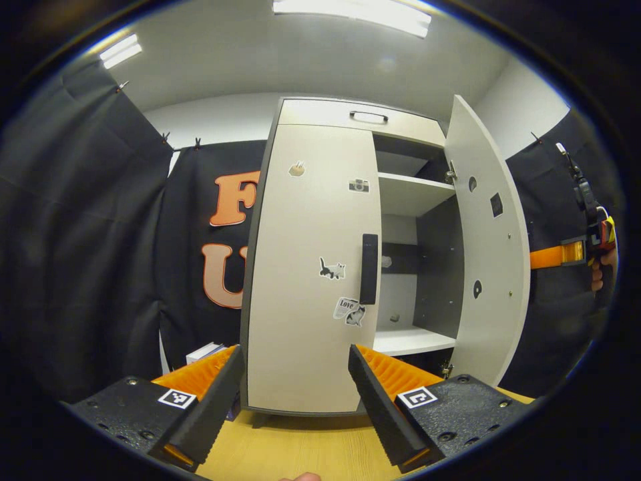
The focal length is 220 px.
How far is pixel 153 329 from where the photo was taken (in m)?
0.801

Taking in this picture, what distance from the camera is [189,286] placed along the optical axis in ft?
3.340

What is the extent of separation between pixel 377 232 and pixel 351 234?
0.057m

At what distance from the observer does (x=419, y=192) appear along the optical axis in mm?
543

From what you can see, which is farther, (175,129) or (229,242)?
(175,129)

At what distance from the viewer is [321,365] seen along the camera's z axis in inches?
14.98

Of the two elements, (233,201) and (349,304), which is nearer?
(349,304)

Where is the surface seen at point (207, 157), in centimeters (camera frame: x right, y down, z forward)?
(-75.4, -65.2, 121.6)

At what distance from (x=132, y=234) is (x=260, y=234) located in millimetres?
904

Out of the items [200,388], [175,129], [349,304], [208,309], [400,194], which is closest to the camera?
[200,388]

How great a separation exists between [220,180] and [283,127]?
0.844 metres

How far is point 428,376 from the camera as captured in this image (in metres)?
0.083

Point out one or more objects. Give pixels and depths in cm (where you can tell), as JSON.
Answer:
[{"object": "pale shoe cabinet", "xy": [312, 113], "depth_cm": 52.2}, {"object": "wooden table", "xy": [299, 447]}, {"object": "black bar handle", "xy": [368, 268], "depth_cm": 38.3}]

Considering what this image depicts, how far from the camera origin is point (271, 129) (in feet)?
1.637

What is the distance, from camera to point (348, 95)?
5.916ft

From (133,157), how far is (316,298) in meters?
1.170

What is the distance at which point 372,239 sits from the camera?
0.393m

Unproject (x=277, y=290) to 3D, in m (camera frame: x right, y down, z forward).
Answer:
(-0.084, 0.113, 0.407)
